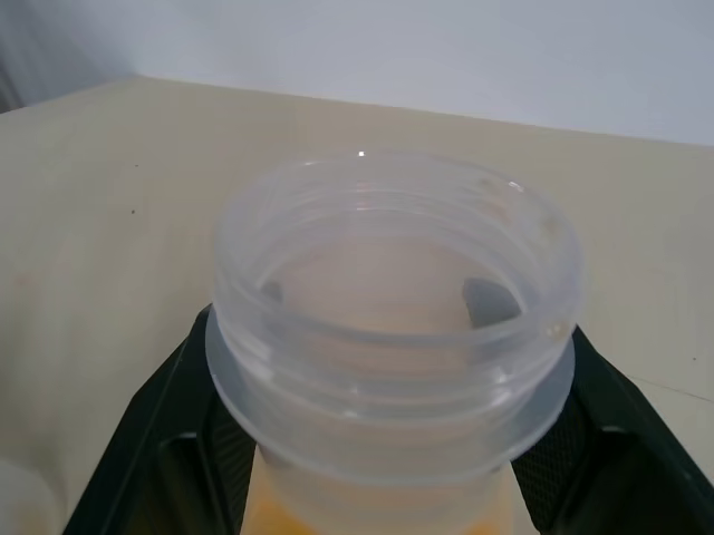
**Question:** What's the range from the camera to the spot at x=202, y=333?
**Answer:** Approx. 2.8in

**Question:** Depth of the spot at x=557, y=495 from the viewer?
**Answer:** Approx. 2.6in

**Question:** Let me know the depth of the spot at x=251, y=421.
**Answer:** Approx. 2.5in

